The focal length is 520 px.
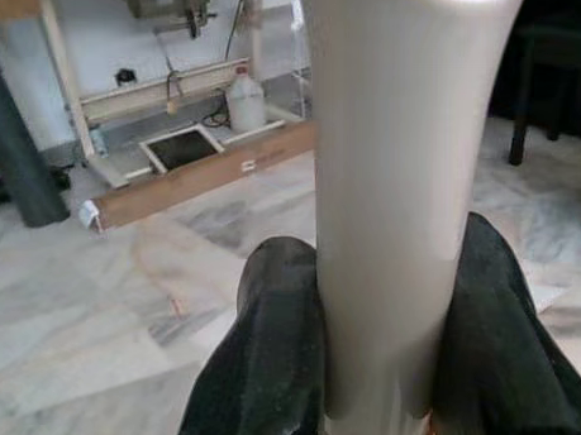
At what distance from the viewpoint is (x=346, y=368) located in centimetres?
7.7

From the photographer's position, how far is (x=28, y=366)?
3.670ft

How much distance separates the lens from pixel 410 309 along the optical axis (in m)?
0.07

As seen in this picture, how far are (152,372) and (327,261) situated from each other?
1.08 m

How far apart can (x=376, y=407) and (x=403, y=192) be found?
1.52 inches

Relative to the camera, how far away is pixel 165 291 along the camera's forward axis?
1.28 metres

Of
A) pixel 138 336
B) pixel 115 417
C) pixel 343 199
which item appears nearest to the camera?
pixel 343 199

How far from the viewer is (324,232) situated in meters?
0.07

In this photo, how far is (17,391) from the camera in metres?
1.06

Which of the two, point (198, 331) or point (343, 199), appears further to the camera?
point (198, 331)

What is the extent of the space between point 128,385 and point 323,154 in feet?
3.56

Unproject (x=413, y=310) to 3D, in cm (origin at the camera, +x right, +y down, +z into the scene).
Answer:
(1.7, 1.3, 6.9)

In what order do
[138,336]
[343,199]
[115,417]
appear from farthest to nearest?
[138,336] → [115,417] → [343,199]

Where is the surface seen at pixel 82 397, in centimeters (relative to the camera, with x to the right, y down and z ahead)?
(-40.7, 35.7, 102.9)

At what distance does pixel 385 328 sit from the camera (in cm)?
7.0

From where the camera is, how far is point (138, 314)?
1.22 m

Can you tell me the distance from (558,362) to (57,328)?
4.258 ft

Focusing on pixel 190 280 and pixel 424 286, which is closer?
pixel 424 286

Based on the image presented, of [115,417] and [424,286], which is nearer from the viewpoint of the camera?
[424,286]

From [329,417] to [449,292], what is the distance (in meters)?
0.03

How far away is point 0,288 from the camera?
1361 mm

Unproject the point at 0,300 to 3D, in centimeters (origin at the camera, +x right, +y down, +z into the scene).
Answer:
(-71.5, 20.8, 132.1)

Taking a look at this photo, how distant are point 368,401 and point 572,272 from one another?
1.28 m
